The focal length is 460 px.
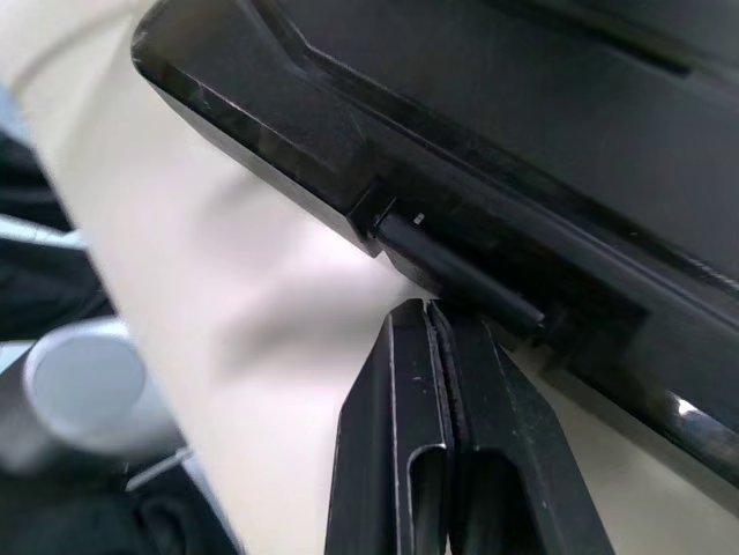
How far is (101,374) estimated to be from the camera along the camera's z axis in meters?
0.27

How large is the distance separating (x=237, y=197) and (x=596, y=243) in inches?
3.46

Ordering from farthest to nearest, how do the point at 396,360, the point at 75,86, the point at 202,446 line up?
the point at 75,86 > the point at 202,446 > the point at 396,360

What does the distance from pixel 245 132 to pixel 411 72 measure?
0.107ft

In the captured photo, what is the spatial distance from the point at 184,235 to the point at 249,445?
0.190ft

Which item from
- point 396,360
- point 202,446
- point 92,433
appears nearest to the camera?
point 396,360

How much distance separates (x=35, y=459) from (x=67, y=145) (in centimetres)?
20.0

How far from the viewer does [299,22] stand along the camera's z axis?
88 millimetres

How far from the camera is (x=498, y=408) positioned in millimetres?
62

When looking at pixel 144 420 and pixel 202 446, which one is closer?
pixel 202 446

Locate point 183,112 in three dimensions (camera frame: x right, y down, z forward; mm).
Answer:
(-41, -37, 102)

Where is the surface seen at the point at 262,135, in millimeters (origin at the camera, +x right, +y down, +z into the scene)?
(-19, -26, 85)

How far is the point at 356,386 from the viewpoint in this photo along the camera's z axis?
6.8cm

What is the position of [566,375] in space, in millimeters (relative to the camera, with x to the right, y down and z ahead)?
(32, 16, 72)

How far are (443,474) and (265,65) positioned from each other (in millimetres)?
78

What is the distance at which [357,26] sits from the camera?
85 mm

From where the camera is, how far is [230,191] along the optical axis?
0.399ft

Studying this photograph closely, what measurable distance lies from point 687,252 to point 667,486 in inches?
1.75

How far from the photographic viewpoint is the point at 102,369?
276 millimetres

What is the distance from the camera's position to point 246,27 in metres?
0.09

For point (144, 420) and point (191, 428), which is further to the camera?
point (144, 420)

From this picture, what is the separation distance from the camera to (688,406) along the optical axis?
6.4 cm

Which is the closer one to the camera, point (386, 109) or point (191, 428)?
point (386, 109)
